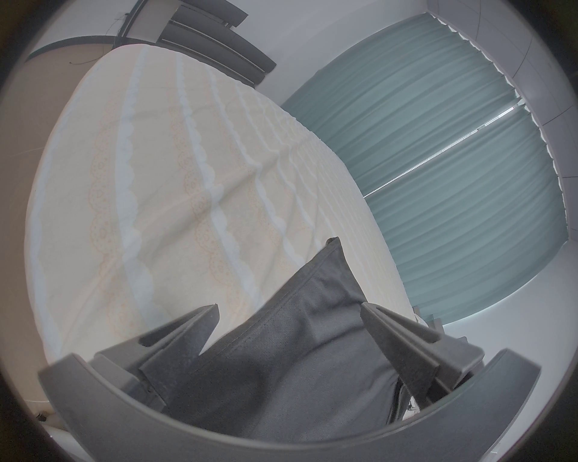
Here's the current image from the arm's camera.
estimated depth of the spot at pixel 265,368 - 0.094 meters
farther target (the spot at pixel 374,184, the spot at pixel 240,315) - the spot at pixel 374,184
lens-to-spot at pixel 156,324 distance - 0.069 meters
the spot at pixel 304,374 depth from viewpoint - 0.114 meters
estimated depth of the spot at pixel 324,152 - 0.736 meters
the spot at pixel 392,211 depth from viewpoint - 1.329 meters
